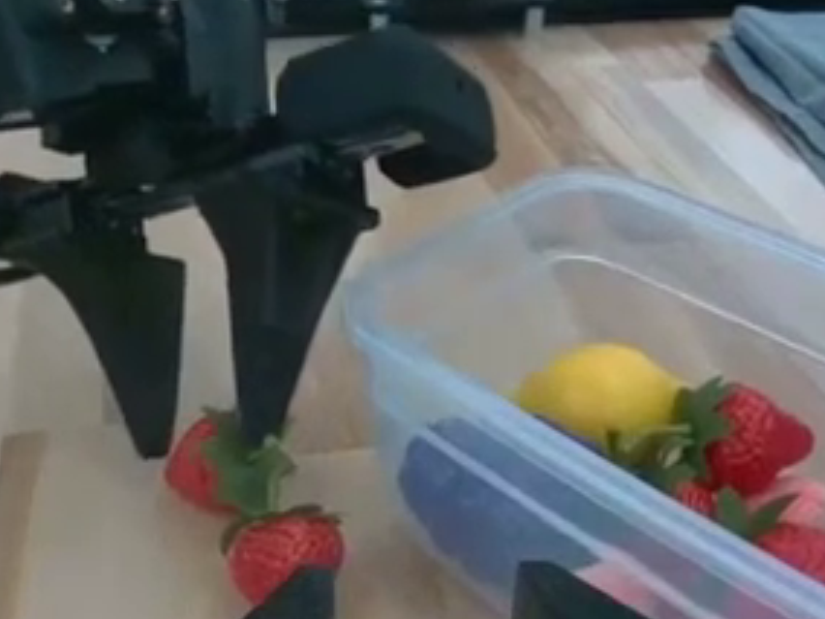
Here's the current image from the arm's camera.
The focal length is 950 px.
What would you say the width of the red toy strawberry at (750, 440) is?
35 mm
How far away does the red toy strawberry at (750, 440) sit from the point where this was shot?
271 mm
